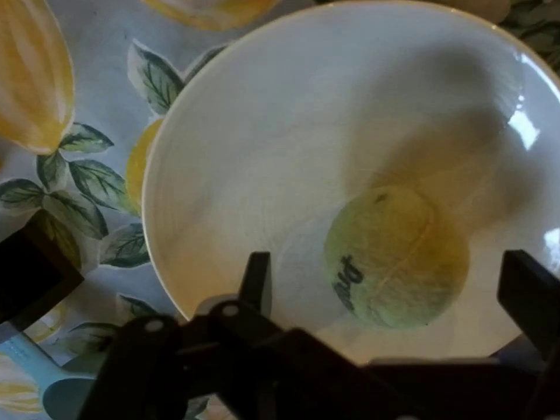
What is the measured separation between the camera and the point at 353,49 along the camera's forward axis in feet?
0.574

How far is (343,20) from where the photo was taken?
0.533ft

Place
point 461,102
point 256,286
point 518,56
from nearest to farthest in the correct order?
point 256,286 → point 518,56 → point 461,102

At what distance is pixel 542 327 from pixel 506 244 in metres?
0.104

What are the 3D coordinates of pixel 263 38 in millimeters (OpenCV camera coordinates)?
(-6, -67, 169)

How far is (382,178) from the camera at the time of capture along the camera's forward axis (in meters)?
0.218

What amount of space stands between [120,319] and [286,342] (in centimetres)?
22.5

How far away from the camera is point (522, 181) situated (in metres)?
0.202

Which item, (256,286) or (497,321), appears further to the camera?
(497,321)

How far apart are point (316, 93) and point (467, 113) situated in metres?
0.070

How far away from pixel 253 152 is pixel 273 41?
59 millimetres

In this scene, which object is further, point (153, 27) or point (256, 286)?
point (153, 27)

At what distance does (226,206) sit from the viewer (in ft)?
0.747

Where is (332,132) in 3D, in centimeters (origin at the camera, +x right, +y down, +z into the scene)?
(2.5, -3.8, 20.7)

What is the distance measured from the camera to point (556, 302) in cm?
12.1

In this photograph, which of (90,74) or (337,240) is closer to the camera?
(337,240)

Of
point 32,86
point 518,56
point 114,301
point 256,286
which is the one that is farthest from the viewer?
point 114,301

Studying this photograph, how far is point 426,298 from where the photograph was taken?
0.171 metres

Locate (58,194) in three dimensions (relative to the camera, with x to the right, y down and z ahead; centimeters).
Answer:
(-12.2, -0.8, 24.4)

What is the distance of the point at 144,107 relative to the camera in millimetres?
215

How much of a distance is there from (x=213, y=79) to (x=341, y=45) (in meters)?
0.054

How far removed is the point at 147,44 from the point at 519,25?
166 mm

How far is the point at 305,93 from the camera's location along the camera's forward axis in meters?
0.194
